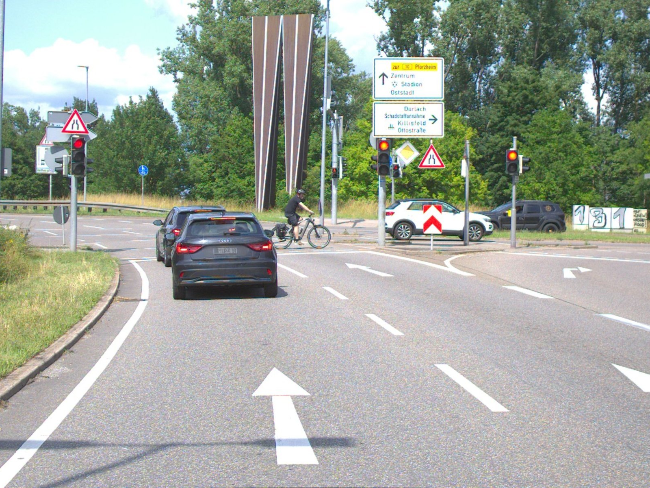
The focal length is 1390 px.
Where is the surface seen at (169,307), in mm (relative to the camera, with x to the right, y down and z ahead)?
(-2317, 939, 20669)

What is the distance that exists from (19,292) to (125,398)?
9294 mm

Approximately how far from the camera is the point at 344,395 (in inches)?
442

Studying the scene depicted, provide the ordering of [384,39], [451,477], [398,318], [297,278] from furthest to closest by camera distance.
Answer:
[384,39]
[297,278]
[398,318]
[451,477]

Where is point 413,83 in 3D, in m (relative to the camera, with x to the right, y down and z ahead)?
(2.76, -4.96, 43.33)

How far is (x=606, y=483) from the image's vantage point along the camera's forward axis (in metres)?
7.72

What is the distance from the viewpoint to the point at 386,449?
8721 mm

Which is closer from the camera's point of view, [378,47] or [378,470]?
[378,470]

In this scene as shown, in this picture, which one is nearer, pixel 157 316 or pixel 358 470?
pixel 358 470

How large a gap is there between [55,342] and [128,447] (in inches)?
229

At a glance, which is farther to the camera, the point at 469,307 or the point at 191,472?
the point at 469,307

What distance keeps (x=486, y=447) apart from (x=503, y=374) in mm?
3807

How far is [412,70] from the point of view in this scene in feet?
142

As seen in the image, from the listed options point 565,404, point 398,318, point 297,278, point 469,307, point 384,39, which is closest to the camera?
point 565,404

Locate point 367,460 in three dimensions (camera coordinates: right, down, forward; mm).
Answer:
(255, 1295, 8394)

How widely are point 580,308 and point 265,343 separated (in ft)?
22.4

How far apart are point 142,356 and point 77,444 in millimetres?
5231

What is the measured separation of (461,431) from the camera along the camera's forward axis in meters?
9.46

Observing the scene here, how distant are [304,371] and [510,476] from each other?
5.12m

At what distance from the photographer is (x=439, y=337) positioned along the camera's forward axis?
15.9m

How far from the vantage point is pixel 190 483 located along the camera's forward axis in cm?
763

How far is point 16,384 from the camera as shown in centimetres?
1132

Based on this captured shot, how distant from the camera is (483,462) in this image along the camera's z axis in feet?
27.7
